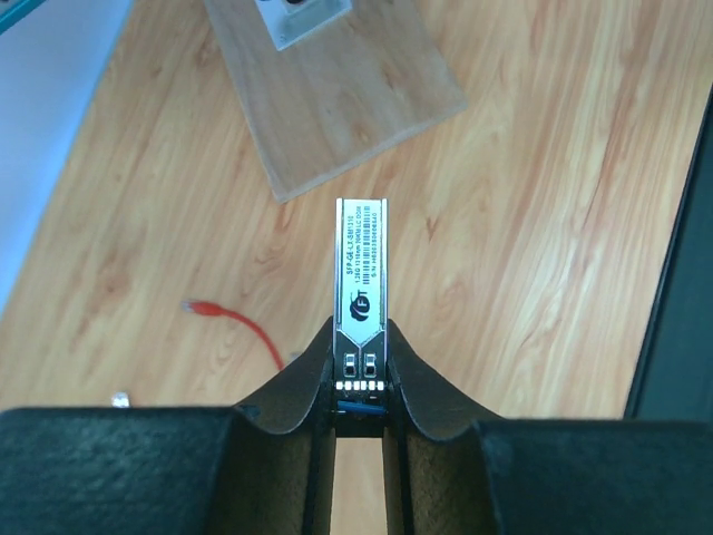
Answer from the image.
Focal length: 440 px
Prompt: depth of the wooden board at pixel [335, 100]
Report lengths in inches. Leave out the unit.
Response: 18.5

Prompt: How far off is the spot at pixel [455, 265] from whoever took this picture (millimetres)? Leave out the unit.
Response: 415

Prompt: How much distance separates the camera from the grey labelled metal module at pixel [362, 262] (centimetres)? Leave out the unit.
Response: 10.9

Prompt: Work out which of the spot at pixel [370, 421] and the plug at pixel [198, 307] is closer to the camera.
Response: spot at pixel [370, 421]

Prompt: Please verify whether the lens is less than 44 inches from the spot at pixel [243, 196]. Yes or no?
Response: Yes

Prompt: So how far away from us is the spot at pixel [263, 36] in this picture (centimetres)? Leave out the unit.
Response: 51.5

